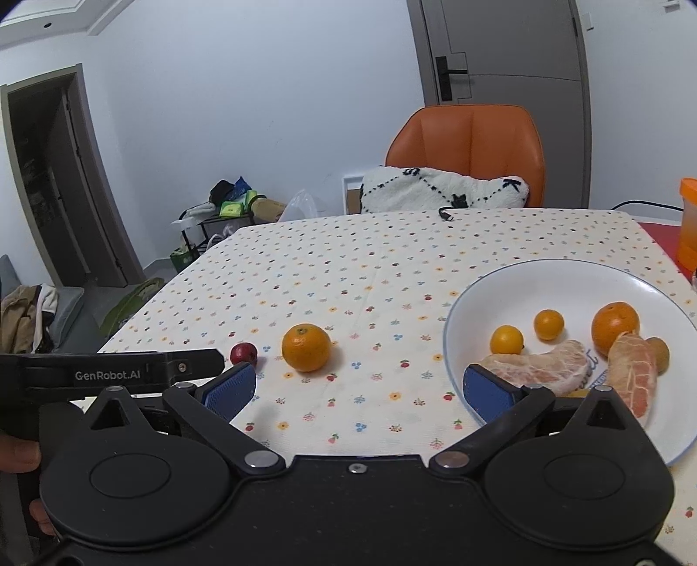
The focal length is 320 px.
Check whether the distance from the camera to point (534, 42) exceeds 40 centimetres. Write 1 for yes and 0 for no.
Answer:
1
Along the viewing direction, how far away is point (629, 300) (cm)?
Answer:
Approx. 20.4 centimetres.
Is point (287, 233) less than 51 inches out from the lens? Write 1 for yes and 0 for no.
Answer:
1
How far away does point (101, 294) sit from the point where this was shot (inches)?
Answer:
Approx. 95.2 inches.
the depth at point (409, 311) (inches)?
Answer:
Approx. 11.6 inches.
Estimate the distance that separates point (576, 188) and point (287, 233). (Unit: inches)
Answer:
Approx. 64.6 inches.
